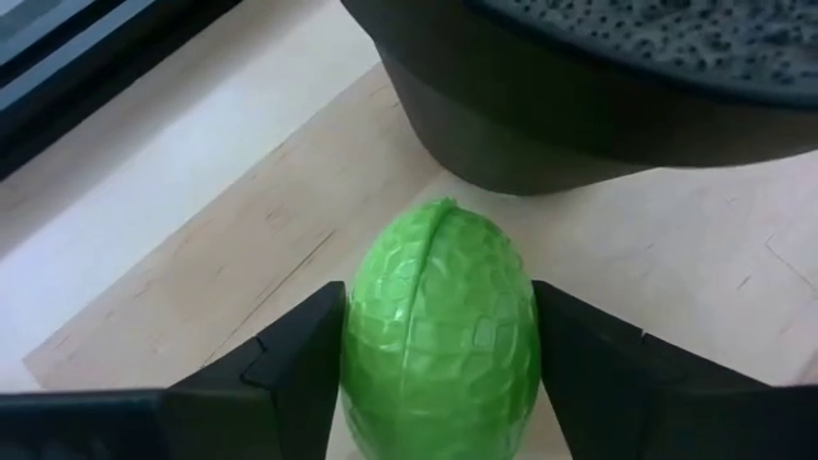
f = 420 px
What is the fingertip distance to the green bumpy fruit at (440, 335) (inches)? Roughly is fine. 1 in
